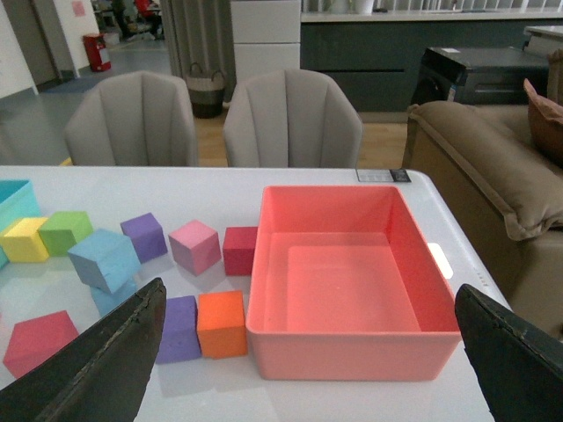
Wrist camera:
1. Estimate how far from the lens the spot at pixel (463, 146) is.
It's about 124.9 cm away.
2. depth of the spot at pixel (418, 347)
Roughly 38.1 cm.
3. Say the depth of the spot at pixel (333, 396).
Roughly 41.7 cm from the viewpoint.
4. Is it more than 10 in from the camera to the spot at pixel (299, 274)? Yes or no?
Yes.
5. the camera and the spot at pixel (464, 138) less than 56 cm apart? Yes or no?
No.
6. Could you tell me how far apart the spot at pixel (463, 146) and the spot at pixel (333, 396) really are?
Approximately 111.9 cm.
